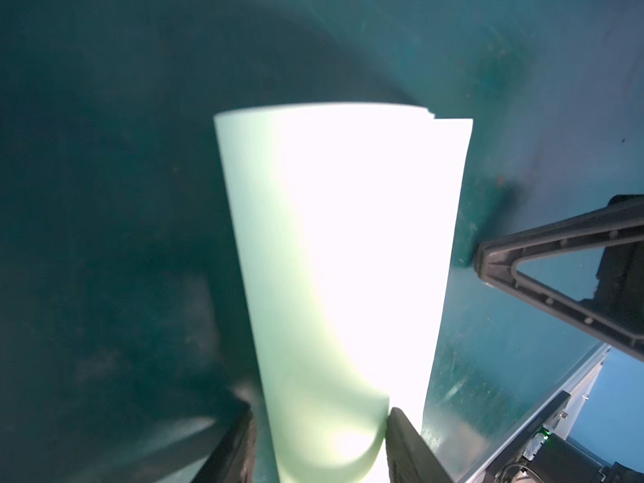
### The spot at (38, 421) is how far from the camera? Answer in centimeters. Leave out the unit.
6.0

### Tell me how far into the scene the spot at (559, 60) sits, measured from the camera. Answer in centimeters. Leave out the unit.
12.7

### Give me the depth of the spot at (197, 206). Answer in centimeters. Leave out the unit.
6.5

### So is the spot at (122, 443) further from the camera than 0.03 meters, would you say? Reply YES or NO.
YES

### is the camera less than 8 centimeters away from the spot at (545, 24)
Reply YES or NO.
NO

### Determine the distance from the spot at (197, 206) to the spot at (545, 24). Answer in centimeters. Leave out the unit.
15.1

